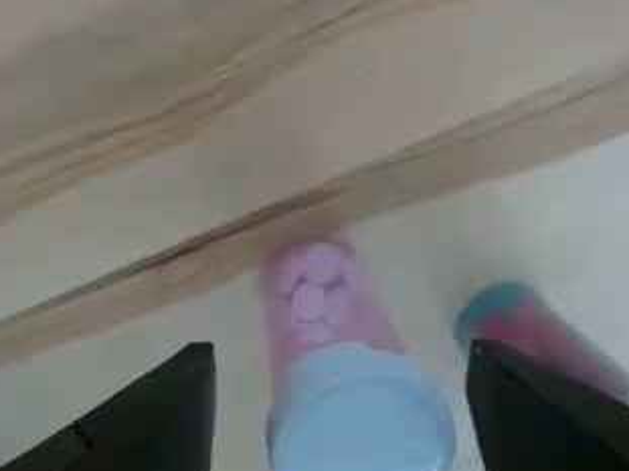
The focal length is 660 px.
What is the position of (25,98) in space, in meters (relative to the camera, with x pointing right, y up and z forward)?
(-0.057, 0.027, 0.127)

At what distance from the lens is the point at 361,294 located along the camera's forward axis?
0.435ft

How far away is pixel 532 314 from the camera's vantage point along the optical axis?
0.484 feet

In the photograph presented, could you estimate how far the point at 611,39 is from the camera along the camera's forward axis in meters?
0.139

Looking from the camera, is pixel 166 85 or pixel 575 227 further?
pixel 575 227

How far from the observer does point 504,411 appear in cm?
9.1

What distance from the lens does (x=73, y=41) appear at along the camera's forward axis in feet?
0.409

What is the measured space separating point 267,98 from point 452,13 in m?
0.040

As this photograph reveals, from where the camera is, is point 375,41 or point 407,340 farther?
point 407,340

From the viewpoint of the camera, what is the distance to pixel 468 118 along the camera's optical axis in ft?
0.459

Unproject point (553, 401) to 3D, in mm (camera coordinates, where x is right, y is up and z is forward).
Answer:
(29, -20, 81)

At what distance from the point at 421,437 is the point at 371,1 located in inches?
3.27

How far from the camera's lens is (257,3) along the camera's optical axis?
0.417 ft

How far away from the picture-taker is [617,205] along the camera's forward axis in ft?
0.496

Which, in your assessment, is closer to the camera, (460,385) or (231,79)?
(231,79)

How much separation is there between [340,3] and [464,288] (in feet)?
0.226

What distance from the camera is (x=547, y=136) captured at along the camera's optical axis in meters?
0.144

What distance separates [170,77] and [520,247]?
8.6cm

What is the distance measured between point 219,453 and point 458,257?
0.075m

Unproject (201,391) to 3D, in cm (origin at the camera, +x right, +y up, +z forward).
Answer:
(-1.6, -2.2, 9.0)
